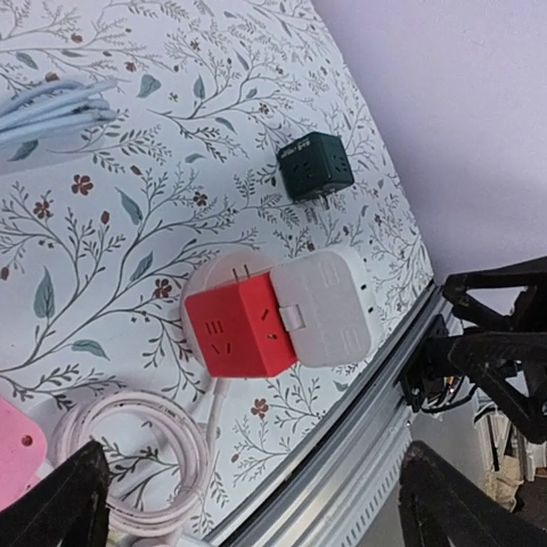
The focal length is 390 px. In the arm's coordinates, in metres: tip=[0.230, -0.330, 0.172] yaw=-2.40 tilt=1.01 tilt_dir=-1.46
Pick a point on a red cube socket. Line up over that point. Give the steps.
Red cube socket: at (243, 339)
Where the gripper would land: (77, 419)
Gap right in the picture: about 0.077 m
Gap up in the picture: about 0.052 m
Picture right, in the arm's axes = (cos(yaw), sin(yaw)) = (cos(-2.40), sin(-2.40)) = (-0.737, -0.675)
Picture up, in the arm's axes = (-sin(yaw), cos(yaw)) = (0.675, -0.737)
Move = gap right * picture right + gap up * picture up = 0.077 * (-0.737, -0.675) + 0.052 * (0.675, -0.737) = (-0.022, -0.090) m
Target = tip + move = (0.230, -0.330) + (-0.022, -0.090) = (0.208, -0.420) m
Length of the move = sqrt((-0.022)^2 + (-0.090)^2) = 0.093 m
Lined up to begin with (within 0.02 m)? 0.093 >= 0.02, so no
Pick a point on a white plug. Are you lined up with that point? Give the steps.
White plug: at (329, 310)
Where the gripper would land: (77, 419)
Gap right in the picture: about 0.094 m
Gap up in the picture: about 0.063 m
Picture right, in the arm's axes = (cos(yaw), sin(yaw)) = (cos(-2.40), sin(-2.40)) = (-0.737, -0.675)
Picture up, in the arm's axes = (-sin(yaw), cos(yaw)) = (0.675, -0.737)
Move = gap right * picture right + gap up * picture up = 0.094 * (-0.737, -0.675) + 0.063 * (0.675, -0.737) = (-0.027, -0.110) m
Target = tip + move = (0.230, -0.330) + (-0.027, -0.110) = (0.203, -0.440) m
Length of the move = sqrt((-0.027)^2 + (-0.110)^2) = 0.113 m
Lined up (within 0.02 m)? 0.113 >= 0.02, so no
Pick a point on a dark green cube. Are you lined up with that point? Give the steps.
Dark green cube: at (315, 162)
Where the gripper would land: (77, 419)
Gap right in the picture: about 0.194 m
Gap up in the picture: about 0.239 m
Picture right, in the arm's axes = (cos(yaw), sin(yaw)) = (cos(-2.40), sin(-2.40)) = (-0.737, -0.675)
Picture up, in the arm's axes = (-sin(yaw), cos(yaw)) = (0.675, -0.737)
Move = gap right * picture right + gap up * picture up = 0.194 * (-0.737, -0.675) + 0.239 * (0.675, -0.737) = (0.018, -0.307) m
Target = tip + move = (0.230, -0.330) + (0.018, -0.307) = (0.248, -0.637) m
Length of the move = sqrt(0.018^2 + (-0.307)^2) = 0.308 m
Lined up (within 0.02 m)? 0.308 >= 0.02, so no
